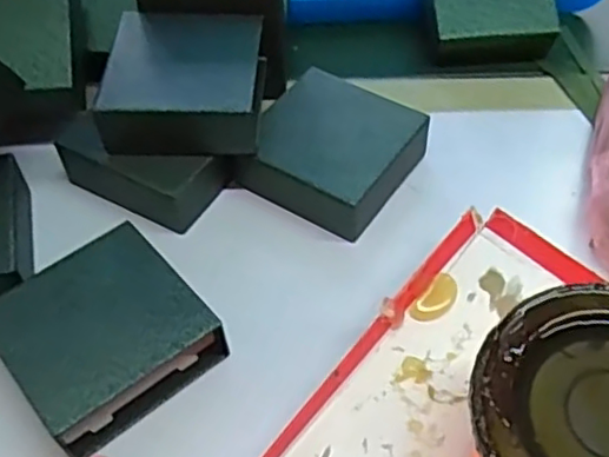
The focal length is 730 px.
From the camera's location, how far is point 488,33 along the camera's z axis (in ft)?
1.735

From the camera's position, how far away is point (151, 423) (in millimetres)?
379

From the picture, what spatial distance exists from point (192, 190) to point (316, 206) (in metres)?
0.074

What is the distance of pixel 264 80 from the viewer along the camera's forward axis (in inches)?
19.09

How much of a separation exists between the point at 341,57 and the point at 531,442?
15.00 inches

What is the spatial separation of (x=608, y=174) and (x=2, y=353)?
34.5 cm

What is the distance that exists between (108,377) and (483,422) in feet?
0.583

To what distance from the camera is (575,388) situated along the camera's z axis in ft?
0.988

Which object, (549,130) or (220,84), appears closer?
(220,84)

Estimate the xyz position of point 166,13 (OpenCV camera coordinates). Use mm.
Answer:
(-88, -138, 478)

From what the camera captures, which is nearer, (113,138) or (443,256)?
(443,256)

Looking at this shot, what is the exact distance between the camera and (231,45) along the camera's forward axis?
46.2cm

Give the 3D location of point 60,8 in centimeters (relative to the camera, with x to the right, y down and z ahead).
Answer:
(-15.4, -13.9, 47.6)

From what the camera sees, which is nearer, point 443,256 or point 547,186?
point 443,256

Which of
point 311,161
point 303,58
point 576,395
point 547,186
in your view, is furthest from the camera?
point 303,58

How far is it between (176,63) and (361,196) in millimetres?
141

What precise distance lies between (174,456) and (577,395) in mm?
195

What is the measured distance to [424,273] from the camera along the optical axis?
0.392 meters

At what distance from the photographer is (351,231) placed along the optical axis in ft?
1.450

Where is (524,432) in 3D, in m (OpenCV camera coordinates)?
(0.088, 0.082, 0.288)

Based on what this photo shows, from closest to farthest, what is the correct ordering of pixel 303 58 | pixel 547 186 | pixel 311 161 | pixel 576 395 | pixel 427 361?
pixel 576 395, pixel 427 361, pixel 311 161, pixel 547 186, pixel 303 58

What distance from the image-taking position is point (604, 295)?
316 millimetres

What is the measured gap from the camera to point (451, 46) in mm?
535
